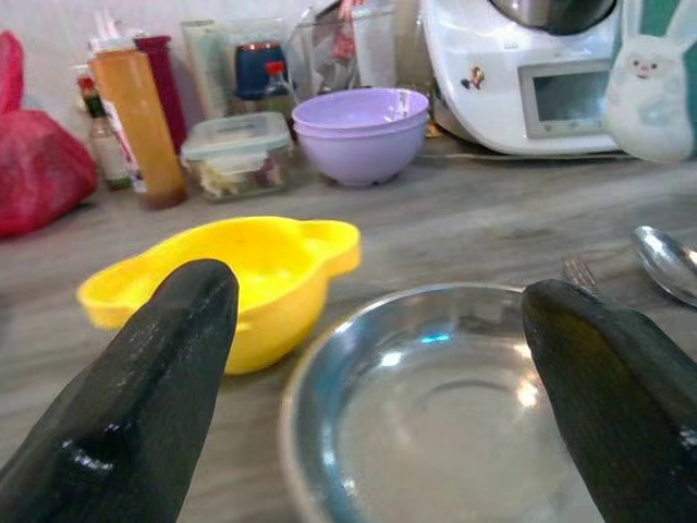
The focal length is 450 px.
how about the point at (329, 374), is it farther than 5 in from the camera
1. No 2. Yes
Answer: 2.
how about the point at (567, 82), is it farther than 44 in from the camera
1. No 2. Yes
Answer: 1.
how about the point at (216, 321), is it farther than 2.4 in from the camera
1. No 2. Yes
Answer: 2.
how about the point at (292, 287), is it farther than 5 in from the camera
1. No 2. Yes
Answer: 2.
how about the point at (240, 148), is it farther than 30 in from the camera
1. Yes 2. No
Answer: 2.
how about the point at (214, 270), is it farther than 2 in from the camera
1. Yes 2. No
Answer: 1.
